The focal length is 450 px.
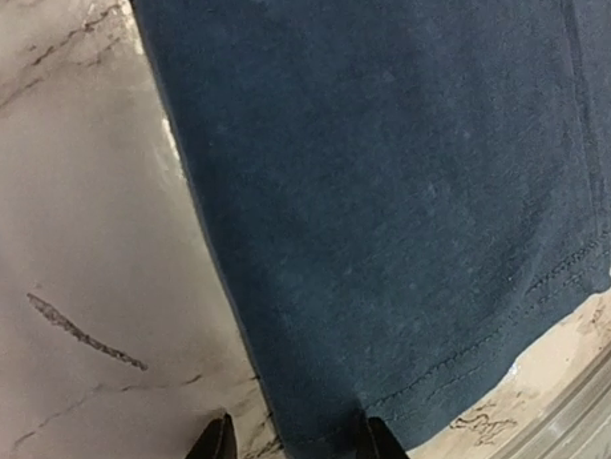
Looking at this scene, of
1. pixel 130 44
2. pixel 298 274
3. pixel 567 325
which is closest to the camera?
pixel 130 44

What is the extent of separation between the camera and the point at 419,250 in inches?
4.05

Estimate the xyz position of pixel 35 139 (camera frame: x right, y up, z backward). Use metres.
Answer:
(-0.047, 0.015, -0.067)

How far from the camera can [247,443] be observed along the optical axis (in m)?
0.10

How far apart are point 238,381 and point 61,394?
0.127ft

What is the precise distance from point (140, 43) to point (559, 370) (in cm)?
17.8

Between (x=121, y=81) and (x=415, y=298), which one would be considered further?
(x=415, y=298)

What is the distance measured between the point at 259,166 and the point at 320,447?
75 mm

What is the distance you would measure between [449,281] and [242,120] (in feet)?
0.21

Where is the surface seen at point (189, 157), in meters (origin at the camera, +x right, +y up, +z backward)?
(-0.021, 0.013, -0.077)

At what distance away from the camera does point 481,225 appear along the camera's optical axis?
10.9 cm

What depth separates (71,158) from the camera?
0.07m

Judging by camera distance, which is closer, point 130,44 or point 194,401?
point 130,44

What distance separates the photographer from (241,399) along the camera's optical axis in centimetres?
9.7

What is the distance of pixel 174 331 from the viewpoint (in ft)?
0.28

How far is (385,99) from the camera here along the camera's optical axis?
9.0 cm

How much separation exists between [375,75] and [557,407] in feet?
0.53

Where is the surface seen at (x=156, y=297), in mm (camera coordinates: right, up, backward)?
(-29, -13, -83)

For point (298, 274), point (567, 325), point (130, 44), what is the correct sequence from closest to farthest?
point (130, 44) < point (298, 274) < point (567, 325)

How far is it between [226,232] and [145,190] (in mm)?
17

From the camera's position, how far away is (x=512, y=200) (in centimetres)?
11.1

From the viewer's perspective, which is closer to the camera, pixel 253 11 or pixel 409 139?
pixel 253 11

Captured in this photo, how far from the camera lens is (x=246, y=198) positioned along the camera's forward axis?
3.28 inches
